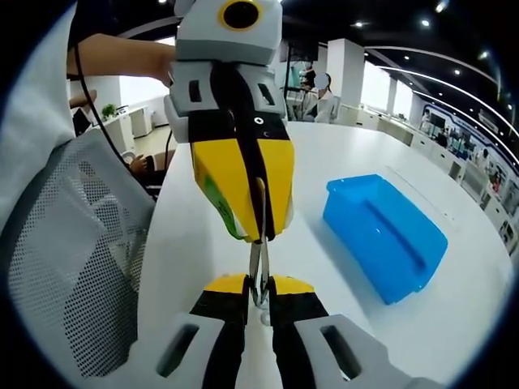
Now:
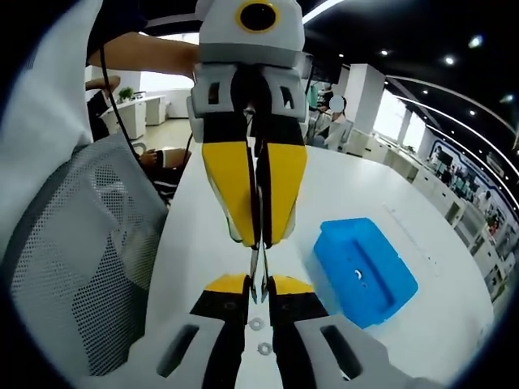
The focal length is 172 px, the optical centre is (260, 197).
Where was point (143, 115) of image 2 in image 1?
[129, 128]
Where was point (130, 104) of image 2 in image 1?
[114, 120]
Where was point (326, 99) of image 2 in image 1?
[308, 78]
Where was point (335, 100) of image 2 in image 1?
[319, 78]
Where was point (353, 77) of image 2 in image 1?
[332, 53]
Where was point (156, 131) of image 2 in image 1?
[146, 142]
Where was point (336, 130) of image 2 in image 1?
[324, 107]
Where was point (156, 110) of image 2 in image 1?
[142, 121]
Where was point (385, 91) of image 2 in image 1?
[367, 63]
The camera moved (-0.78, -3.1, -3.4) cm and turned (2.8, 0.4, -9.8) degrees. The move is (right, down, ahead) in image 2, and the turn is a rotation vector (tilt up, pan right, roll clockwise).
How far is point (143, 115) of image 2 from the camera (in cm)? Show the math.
In image 1: (129, 128)
Lens distortion: too large to triangulate
Depth ≈ 250.4 cm
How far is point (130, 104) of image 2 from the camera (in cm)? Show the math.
In image 1: (114, 120)
Lens distortion: too large to triangulate
Depth ≈ 200.2 cm
